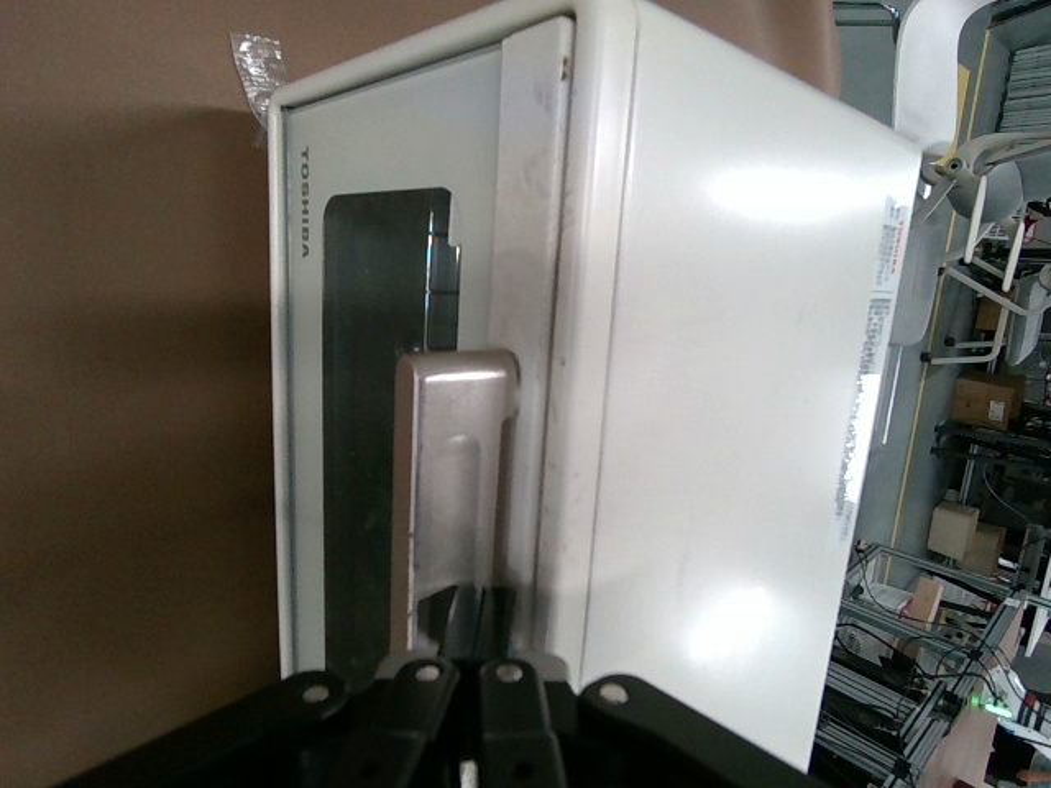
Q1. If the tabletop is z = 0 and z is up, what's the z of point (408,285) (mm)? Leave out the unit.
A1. 138

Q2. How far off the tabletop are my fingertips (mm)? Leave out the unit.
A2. 195

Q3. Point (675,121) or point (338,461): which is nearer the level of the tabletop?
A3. point (338,461)

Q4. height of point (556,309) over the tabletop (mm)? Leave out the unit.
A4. 202

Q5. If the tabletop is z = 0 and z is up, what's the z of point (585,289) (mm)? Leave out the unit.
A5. 207

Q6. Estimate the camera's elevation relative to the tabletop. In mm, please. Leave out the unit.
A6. 303

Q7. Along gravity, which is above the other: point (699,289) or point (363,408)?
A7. point (699,289)

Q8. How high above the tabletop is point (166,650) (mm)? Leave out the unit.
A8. 0

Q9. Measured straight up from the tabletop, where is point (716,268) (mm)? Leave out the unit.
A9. 209

